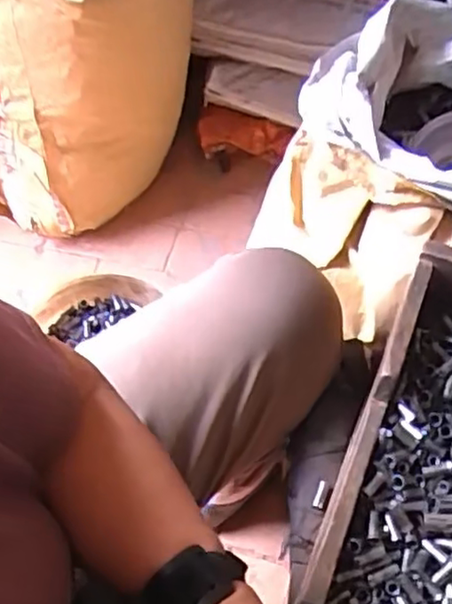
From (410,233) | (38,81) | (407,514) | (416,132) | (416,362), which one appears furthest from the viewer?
(38,81)

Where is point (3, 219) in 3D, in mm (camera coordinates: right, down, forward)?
(-381, -138, 1122)

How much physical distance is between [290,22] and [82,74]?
354 mm

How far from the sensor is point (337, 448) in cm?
58.0

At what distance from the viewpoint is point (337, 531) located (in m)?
0.472

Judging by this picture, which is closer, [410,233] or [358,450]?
[358,450]

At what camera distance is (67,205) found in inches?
42.15

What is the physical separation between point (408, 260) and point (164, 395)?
32.0 cm

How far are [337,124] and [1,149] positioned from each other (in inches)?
21.07

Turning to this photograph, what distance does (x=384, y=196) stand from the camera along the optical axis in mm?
708

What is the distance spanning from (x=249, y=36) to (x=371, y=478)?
80.7 cm

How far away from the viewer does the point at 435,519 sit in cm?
51.0

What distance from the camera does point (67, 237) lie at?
1.134m

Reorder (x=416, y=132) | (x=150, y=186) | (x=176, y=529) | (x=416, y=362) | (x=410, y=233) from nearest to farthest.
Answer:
(x=176, y=529) → (x=416, y=362) → (x=410, y=233) → (x=416, y=132) → (x=150, y=186)

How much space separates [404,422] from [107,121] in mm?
642

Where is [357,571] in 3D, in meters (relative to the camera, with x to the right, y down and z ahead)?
(0.102, 0.209, 0.483)

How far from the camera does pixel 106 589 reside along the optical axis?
349 mm

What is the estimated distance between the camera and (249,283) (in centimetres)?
53.6

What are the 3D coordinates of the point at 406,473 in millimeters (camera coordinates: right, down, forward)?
(151, 144, 531)

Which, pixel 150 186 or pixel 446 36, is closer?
pixel 446 36

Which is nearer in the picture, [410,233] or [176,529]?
[176,529]

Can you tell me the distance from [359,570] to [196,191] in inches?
34.51

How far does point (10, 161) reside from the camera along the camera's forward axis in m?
1.011
